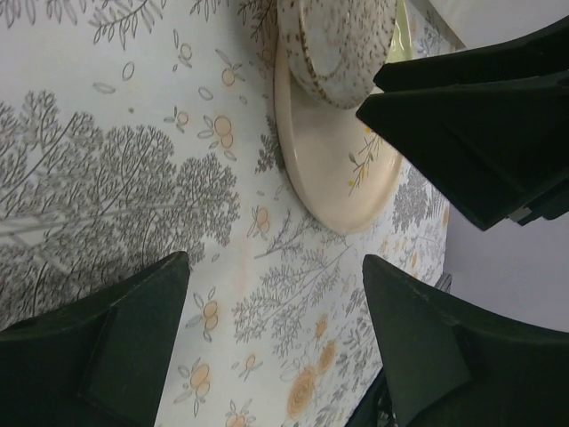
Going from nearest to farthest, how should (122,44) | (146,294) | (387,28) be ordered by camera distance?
1. (146,294)
2. (122,44)
3. (387,28)

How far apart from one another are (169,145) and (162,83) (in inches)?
1.00

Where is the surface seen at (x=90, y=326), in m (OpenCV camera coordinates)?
(-0.039, 0.023, 0.072)

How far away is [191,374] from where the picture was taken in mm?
182

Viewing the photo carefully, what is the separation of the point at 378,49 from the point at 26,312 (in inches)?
10.72

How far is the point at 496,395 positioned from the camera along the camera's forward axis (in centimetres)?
6.1

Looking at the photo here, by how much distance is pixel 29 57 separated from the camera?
107 millimetres

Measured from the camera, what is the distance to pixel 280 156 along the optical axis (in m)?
0.21

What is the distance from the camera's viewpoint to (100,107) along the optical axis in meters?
0.13

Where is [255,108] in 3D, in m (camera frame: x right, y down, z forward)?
(-0.012, -0.059, 0.191)

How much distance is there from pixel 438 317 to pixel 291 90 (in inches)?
5.76

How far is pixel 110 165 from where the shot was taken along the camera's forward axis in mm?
132

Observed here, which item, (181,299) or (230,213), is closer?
(181,299)

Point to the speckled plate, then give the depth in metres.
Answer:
[338,44], 0.218 metres

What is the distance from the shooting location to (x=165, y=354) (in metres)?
0.12

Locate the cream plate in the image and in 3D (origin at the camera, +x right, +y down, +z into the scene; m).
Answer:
(342, 178), at (0.050, -0.029, 0.266)

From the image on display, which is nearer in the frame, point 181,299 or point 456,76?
point 181,299

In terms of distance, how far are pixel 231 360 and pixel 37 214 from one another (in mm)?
136

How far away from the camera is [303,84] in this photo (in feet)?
0.63
